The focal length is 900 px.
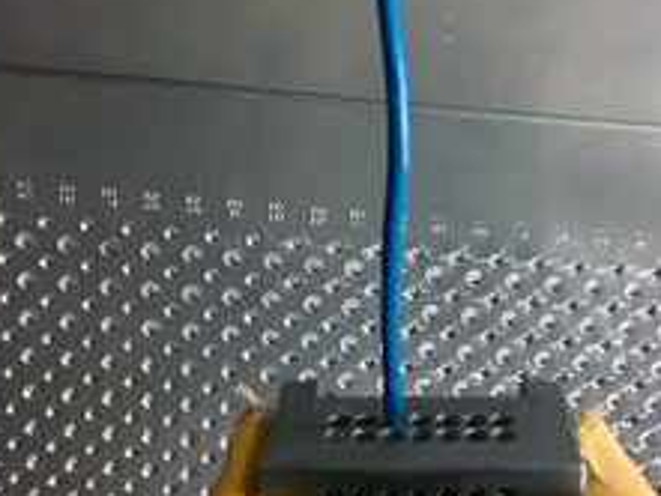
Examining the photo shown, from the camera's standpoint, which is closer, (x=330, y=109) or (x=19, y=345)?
(x=330, y=109)

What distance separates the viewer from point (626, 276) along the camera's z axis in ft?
1.43

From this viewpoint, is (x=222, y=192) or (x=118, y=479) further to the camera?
(x=118, y=479)

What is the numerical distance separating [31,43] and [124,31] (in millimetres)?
43

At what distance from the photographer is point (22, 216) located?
17.82 inches

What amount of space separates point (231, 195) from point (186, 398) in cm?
11.0

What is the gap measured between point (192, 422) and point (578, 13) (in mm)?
277

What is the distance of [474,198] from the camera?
17.09 inches

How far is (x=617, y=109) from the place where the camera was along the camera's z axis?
0.42 m

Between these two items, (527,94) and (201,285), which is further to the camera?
(201,285)

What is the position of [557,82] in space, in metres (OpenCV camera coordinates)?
(0.106, -0.077, 0.418)

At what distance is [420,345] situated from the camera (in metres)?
0.45

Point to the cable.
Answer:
[393,159]

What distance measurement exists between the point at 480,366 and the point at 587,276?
7.1cm

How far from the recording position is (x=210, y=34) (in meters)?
0.43

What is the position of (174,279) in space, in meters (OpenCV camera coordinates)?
(-0.077, 0.016, 0.454)

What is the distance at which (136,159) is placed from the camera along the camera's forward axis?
1.451 feet

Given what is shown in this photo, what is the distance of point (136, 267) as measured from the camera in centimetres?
45.5
